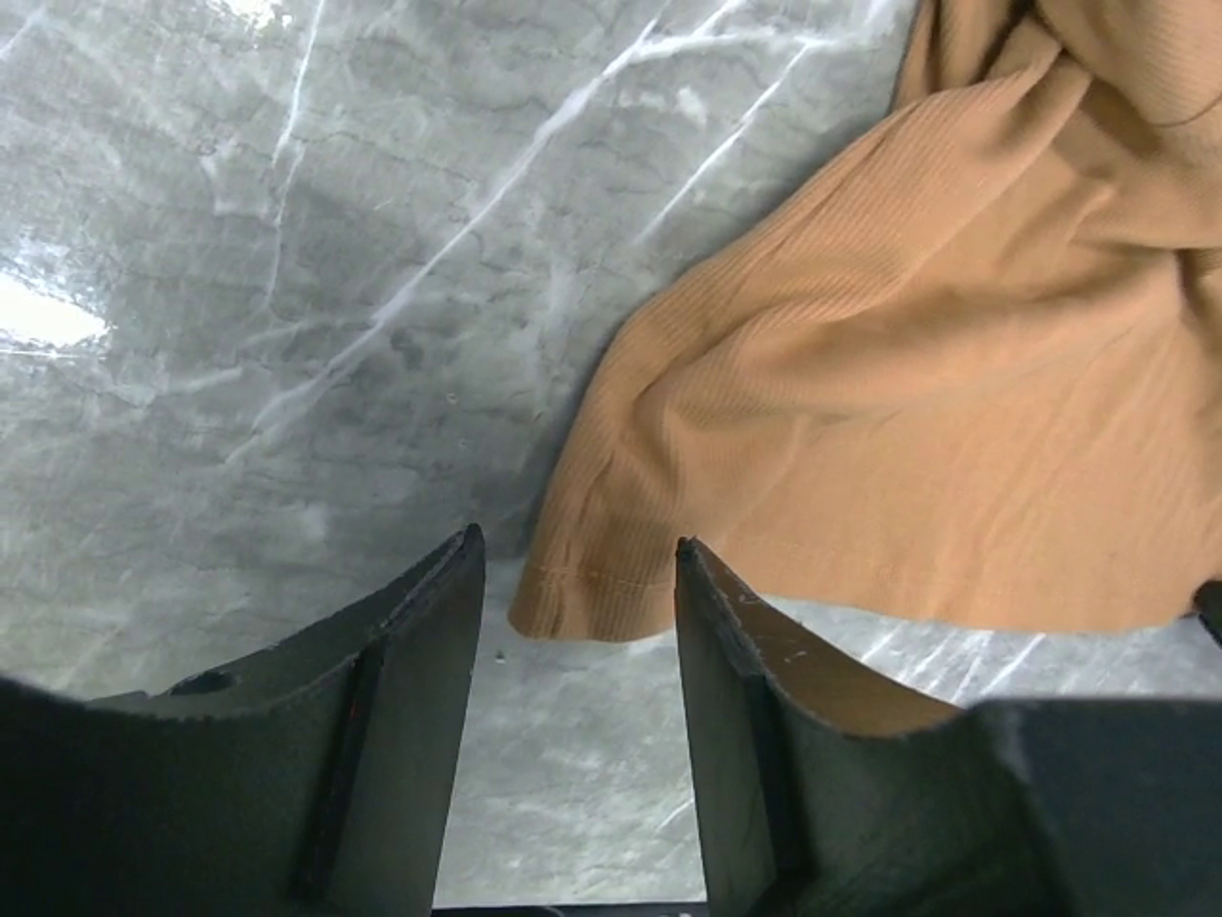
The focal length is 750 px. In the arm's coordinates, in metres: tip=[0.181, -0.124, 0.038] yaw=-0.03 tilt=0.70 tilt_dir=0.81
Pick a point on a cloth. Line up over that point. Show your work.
Cloth: at (930, 400)
Spot straight below the gripper: (519, 496)
Error right in the image: about 0.108 m
Error up in the image: about 0.015 m
Image right, in the arm's axes = (cos(yaw), sin(yaw)) = (cos(-0.03), sin(-0.03)) = (1.000, -0.030)
Image up, in the arm's axes = (-sin(yaw), cos(yaw)) = (0.030, 1.000)
Move = error right * image right + error up * image up = 0.108 * (1.000, -0.030) + 0.015 * (0.030, 1.000) = (0.108, 0.012) m
Goal = tip + move = (0.181, -0.124) + (0.108, 0.012) = (0.289, -0.112) m
Length of the move = sqrt(0.108^2 + 0.012^2) = 0.109 m
Lined up before the move (within 0.02 m)? 0.109 >= 0.02, so no
